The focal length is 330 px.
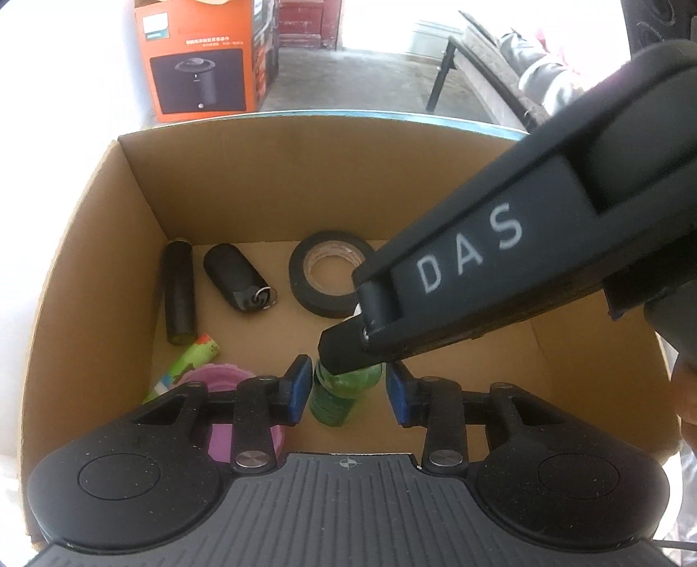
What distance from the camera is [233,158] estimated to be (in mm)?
179

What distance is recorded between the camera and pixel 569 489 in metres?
0.044

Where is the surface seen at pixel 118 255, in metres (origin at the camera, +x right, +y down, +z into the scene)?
(-0.134, -0.019, 0.154)

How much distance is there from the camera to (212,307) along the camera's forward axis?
21.6 cm

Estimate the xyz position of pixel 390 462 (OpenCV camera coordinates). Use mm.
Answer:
(8, 37, 62)

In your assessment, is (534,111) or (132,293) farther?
(534,111)

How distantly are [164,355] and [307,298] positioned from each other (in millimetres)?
107

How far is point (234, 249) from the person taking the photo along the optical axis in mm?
228

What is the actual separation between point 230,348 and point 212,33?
1033mm

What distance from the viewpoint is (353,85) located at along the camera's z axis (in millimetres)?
1243

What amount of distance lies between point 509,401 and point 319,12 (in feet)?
6.144

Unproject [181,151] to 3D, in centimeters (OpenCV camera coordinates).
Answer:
(-10.1, -8.2, 16.5)

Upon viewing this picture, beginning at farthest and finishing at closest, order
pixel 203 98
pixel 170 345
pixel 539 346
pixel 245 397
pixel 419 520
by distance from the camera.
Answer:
pixel 203 98
pixel 539 346
pixel 170 345
pixel 245 397
pixel 419 520

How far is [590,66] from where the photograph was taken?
0.463m

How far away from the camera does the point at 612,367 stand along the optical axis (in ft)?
0.490

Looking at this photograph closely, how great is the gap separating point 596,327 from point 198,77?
1222 millimetres

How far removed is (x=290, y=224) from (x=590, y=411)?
0.254 meters

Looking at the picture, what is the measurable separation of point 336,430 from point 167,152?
19.9cm

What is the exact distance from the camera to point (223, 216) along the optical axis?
0.717ft

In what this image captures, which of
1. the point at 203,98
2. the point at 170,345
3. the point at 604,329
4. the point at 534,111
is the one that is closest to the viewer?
the point at 604,329

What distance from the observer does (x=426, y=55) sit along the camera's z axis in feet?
4.908

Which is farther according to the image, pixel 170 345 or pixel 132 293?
pixel 170 345

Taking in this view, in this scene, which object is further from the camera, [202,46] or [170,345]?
[202,46]
